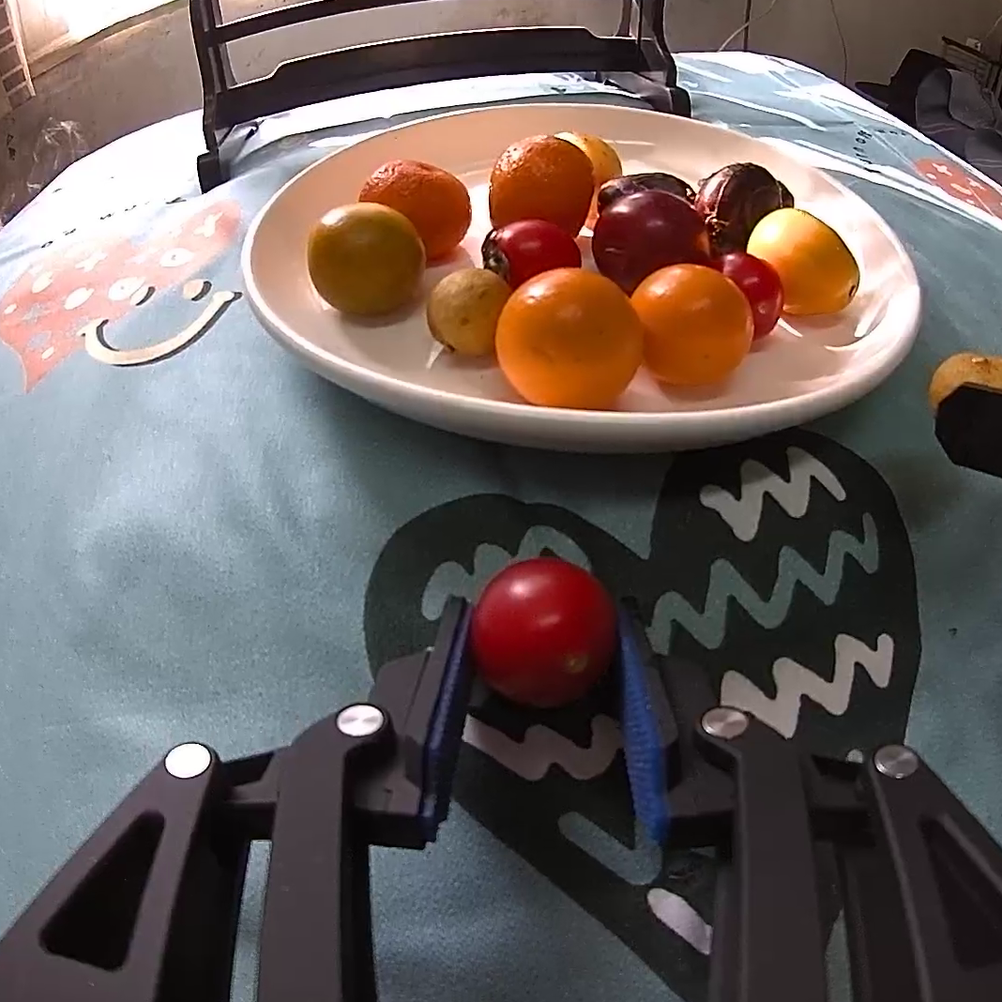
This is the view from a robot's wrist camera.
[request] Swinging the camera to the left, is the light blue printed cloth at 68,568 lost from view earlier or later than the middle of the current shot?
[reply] later
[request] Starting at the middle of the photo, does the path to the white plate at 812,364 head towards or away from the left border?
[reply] away from
